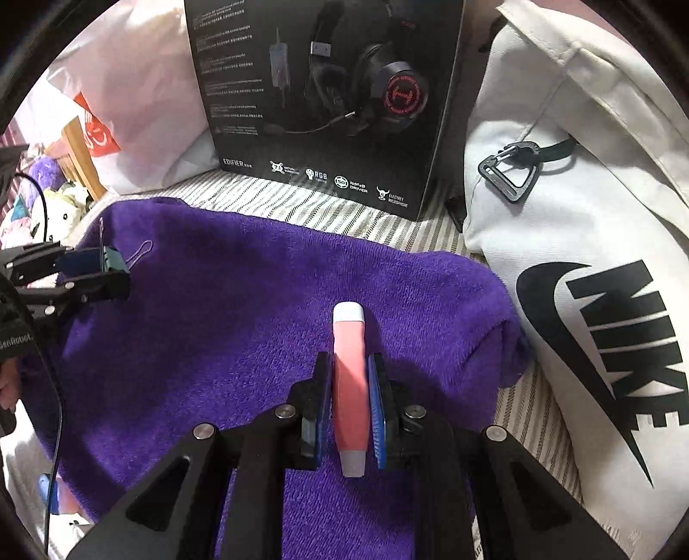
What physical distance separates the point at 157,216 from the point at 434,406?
0.229 metres

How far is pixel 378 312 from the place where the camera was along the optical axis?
146mm

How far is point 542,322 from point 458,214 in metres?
0.123

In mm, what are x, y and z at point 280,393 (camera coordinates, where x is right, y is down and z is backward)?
(-36, 51, -125)

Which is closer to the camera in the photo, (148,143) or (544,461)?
(544,461)

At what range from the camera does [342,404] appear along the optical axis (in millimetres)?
107

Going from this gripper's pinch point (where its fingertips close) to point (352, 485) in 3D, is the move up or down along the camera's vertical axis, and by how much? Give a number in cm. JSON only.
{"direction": "down", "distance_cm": 5.4}

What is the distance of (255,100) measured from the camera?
156 mm

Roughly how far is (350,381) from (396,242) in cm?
11.4

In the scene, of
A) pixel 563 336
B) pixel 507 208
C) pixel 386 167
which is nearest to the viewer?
pixel 563 336

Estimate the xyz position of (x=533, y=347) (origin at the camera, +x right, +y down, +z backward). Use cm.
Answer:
(10.8, 3.2, -12.7)

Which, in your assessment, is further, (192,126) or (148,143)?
(192,126)

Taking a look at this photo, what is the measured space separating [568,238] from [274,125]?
0.212m

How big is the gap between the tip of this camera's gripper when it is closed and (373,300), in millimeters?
38

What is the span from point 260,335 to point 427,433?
0.107 metres

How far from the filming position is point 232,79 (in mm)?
142

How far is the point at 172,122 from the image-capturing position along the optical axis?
0.559 ft

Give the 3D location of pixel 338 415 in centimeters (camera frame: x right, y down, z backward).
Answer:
(-0.5, 5.3, -10.6)

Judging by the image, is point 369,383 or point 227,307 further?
point 227,307

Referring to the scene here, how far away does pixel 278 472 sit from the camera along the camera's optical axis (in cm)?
5.1

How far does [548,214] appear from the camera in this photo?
10.1 centimetres

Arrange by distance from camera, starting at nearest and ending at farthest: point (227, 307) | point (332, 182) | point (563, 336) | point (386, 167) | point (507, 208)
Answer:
1. point (563, 336)
2. point (507, 208)
3. point (227, 307)
4. point (386, 167)
5. point (332, 182)

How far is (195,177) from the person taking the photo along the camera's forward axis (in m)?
0.240

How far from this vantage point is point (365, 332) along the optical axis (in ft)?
0.467

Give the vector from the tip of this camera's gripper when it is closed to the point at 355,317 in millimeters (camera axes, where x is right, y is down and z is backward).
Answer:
(2, -24, -5)

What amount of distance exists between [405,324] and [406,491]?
0.089 m

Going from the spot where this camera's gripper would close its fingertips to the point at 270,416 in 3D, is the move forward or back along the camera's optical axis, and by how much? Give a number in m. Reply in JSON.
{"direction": "back", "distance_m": 0.059}
